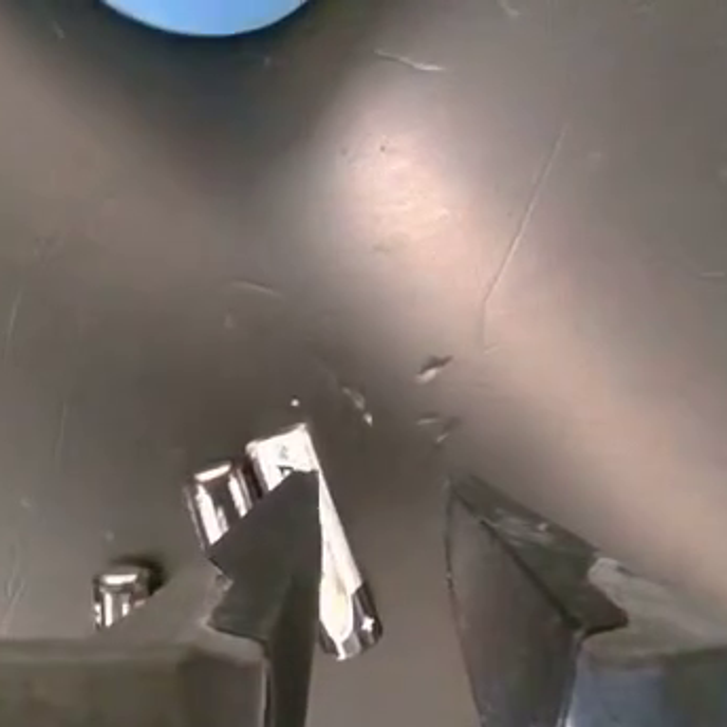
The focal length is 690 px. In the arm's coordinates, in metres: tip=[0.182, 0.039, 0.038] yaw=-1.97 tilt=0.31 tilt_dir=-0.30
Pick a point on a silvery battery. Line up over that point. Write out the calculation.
Silvery battery: pixel (282, 455)
Spot straight below the gripper: (366, 458)
Error right in the picture ≈ -0.018 m
Error up in the picture ≈ 0.000 m
Picture right, in the arm's axes = (cos(yaw), sin(yaw)) = (cos(-1.97), sin(-1.97)) = (-0.389, -0.921)
Picture up, in the arm's axes = (-sin(yaw), cos(yaw)) = (0.921, -0.389)
Move = error right × picture right + error up × picture up = -0.018 × (-0.389, -0.921) + 0.000 × (0.921, -0.389) = (0.007, 0.017) m
Target = tip + move = (0.182, 0.039) + (0.007, 0.017) = (0.189, 0.056) m
Length of the move = √(0.007² + 0.017²) = 0.018 m
Lined up before the move (within 0.02 m)? 0.018 < 0.02, so yes
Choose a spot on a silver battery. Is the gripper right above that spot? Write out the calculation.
Silver battery: pixel (121, 584)
Spot straight below the gripper: (366, 458)
Error right in the picture ≈ -0.052 m
Error up in the picture ≈ -0.028 m
Picture right, in the arm's axes = (cos(yaw), sin(yaw)) = (cos(-1.97), sin(-1.97)) = (-0.389, -0.921)
Picture up, in the arm's axes = (-sin(yaw), cos(yaw)) = (0.921, -0.389)
Move = error right × picture right + error up × picture up = -0.052 × (-0.389, -0.921) + (-0.028) × (0.921, -0.389) = (-0.006, 0.059) m
Target = tip + move = (0.182, 0.039) + (-0.006, 0.059) = (0.176, 0.098) m
Length of the move = √((-0.006)² + 0.059²) = 0.059 m
Lined up (within 0.02 m)? 0.059 ≥ 0.02, so no
